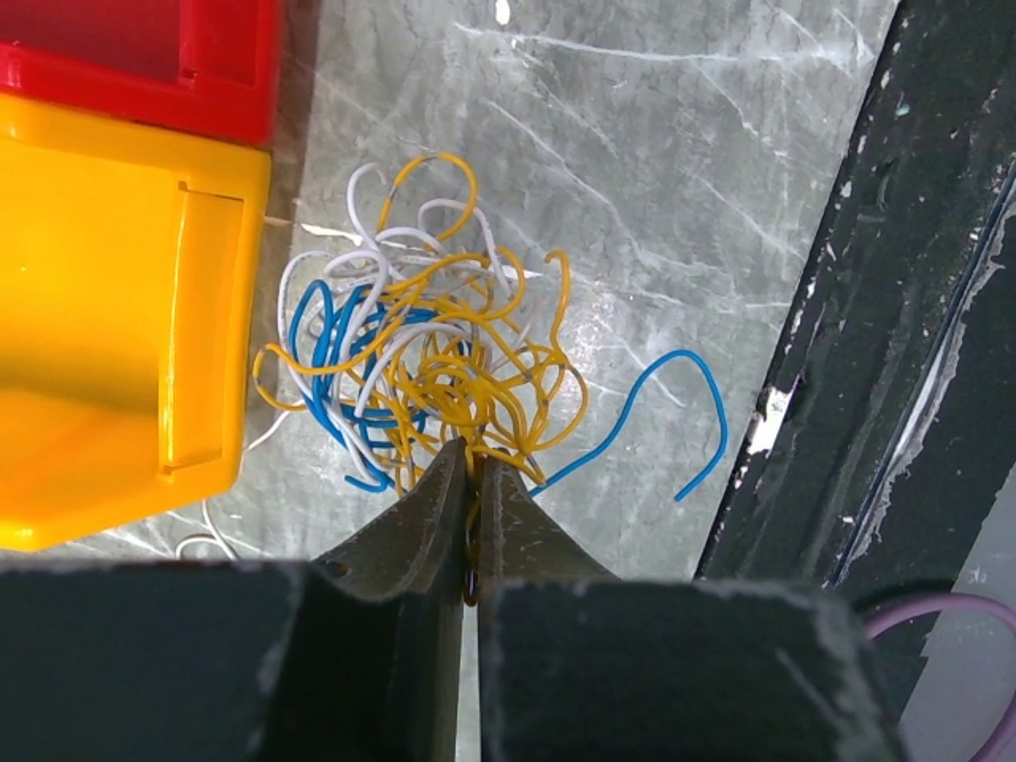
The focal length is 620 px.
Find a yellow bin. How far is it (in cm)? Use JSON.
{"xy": [132, 221], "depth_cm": 22.2}
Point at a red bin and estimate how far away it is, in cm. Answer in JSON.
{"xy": [118, 56], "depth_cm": 20.6}
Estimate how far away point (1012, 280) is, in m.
0.241
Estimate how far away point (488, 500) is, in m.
0.105
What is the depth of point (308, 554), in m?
0.269
